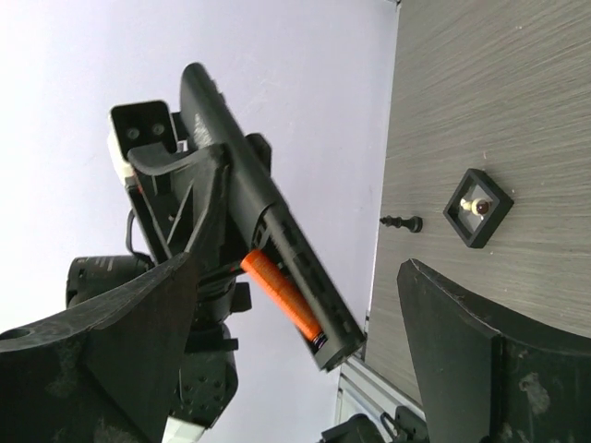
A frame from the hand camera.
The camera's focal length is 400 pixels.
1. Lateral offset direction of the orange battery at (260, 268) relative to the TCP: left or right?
left
